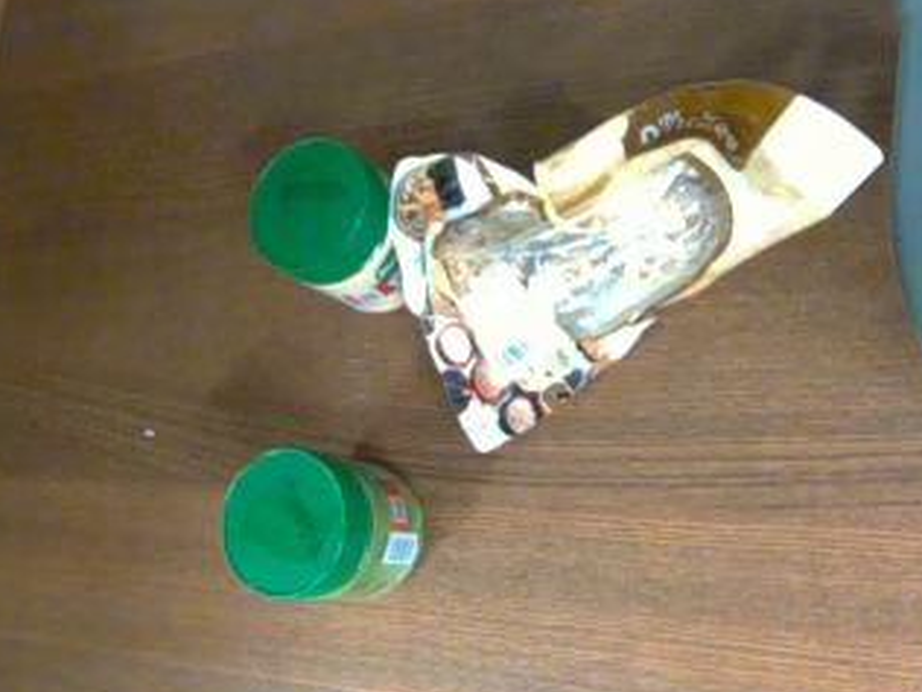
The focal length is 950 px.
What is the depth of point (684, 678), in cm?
41.4
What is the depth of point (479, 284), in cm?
44.1
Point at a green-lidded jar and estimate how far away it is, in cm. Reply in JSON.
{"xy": [322, 515], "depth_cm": 41.0}
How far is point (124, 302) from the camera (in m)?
0.597
